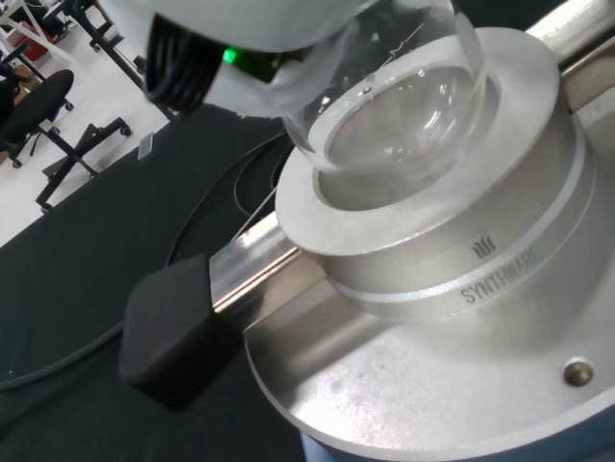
What depth does the camera see the metal block @ (x=453, y=241) at? No need to be exact. Spell it out. twelve centimetres
I want to know how far the black handle @ (x=178, y=328) is from the camera. No need to be exact. Spell it out. sixteen centimetres
Tell me the distance between the black handle @ (x=178, y=328) and the metal block @ (x=453, y=241). No need to be exact. Spell it out. eight centimetres
Distance of point (x=61, y=126) from camera < 720 centimetres? Return a boolean. true
